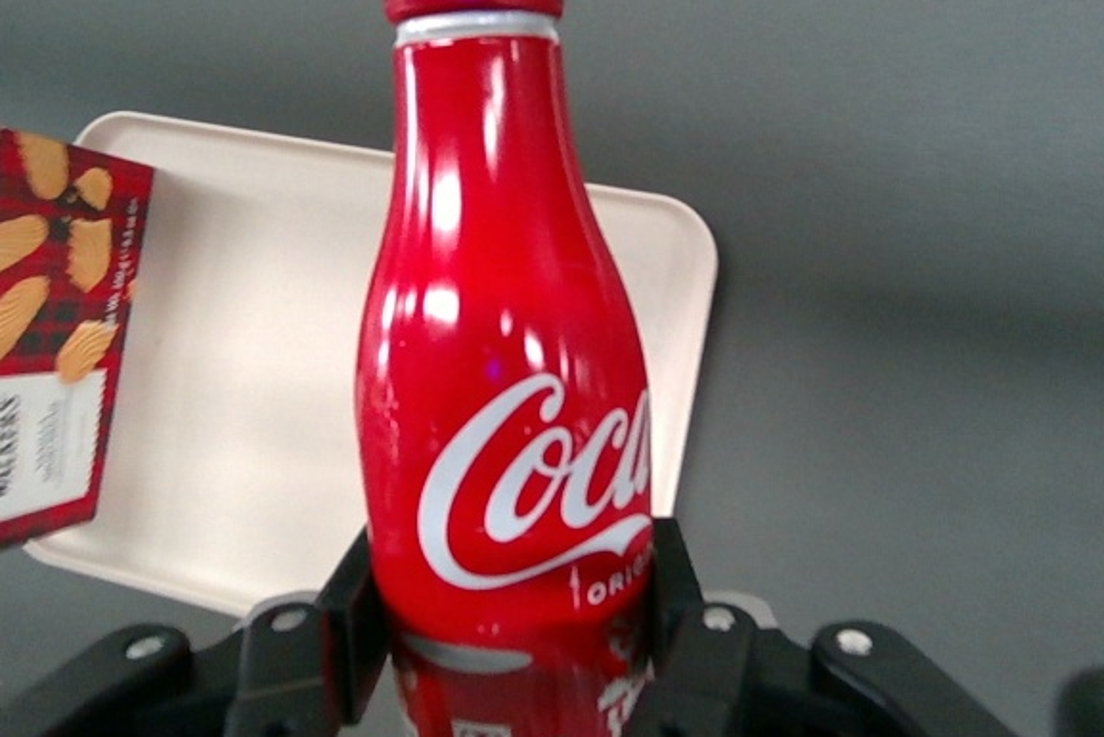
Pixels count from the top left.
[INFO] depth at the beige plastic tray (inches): 16.1
